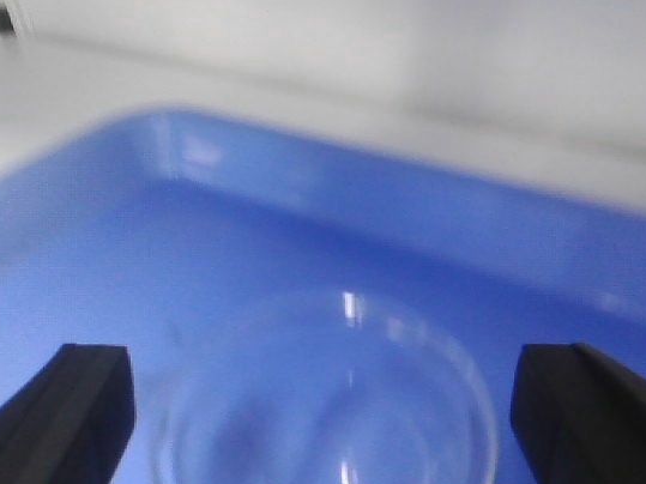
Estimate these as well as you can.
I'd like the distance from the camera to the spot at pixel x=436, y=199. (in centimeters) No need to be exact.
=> 25 cm
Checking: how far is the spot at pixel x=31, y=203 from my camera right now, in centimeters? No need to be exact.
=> 26 cm
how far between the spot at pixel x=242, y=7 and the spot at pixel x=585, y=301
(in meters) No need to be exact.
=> 0.29 m
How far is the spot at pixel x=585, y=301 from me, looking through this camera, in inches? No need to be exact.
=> 9 in
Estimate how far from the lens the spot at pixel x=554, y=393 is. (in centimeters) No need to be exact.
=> 9 cm
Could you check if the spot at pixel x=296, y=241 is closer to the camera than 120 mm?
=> no
